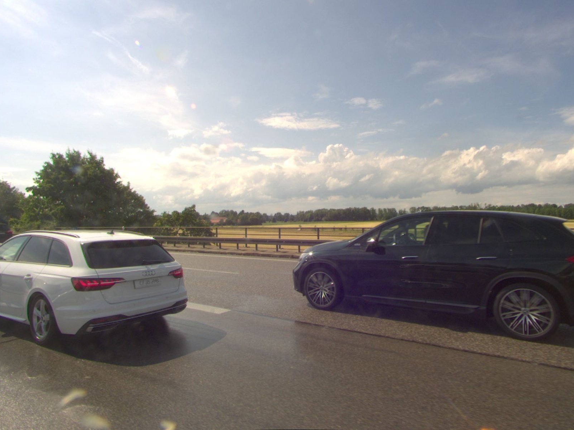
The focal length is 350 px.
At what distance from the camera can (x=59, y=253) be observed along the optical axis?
4678 mm

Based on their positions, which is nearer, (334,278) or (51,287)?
(51,287)

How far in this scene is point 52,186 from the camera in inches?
1373

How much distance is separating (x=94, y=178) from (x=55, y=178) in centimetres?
368

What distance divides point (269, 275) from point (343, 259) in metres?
4.87

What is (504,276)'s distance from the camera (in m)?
4.47

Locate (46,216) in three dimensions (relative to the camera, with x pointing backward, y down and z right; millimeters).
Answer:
(-41641, 236, -27903)

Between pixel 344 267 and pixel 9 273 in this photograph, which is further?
pixel 344 267

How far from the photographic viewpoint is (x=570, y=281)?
13.6 ft

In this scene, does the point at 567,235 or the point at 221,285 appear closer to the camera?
the point at 567,235

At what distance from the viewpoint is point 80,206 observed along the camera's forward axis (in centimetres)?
3628

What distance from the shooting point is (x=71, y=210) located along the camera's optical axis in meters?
37.4

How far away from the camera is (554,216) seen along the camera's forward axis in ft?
14.8

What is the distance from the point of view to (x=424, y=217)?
17.9ft

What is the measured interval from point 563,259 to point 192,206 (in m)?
37.3

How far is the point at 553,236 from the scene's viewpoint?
14.3 feet

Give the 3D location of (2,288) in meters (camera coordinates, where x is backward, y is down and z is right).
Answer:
(-5.10, 1.01, -4.04)

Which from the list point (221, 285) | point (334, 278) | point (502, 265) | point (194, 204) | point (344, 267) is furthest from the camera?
point (194, 204)

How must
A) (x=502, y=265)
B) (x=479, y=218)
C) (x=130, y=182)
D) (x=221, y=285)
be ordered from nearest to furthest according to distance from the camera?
(x=502, y=265), (x=479, y=218), (x=221, y=285), (x=130, y=182)

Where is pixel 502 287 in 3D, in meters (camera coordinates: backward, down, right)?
(-4.52, 0.92, 2.82)

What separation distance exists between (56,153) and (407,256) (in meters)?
41.6

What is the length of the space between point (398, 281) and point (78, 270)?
14.4 feet

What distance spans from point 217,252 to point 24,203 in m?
46.6
